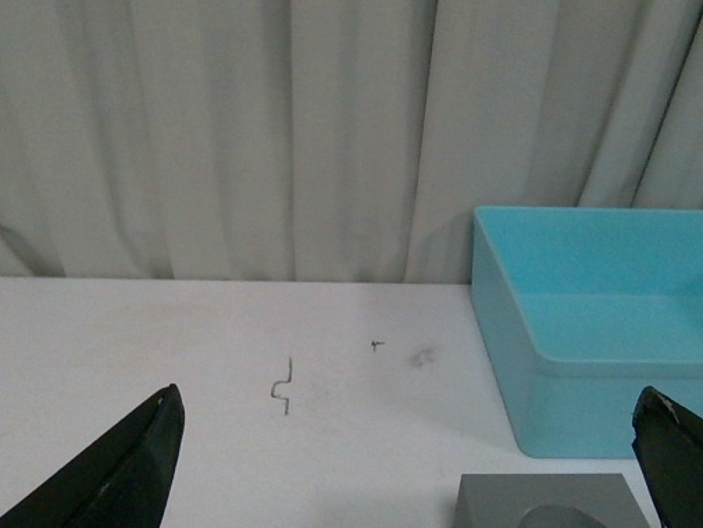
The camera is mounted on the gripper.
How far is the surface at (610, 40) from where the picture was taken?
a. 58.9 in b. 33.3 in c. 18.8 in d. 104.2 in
c. 18.8 in
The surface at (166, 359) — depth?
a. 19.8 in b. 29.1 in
a. 19.8 in
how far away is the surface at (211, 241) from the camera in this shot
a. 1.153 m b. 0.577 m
b. 0.577 m
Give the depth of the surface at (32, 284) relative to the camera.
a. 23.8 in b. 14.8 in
a. 23.8 in
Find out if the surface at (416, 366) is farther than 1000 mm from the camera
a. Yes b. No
b. No
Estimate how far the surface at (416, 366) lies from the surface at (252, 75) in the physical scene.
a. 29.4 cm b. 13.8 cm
a. 29.4 cm
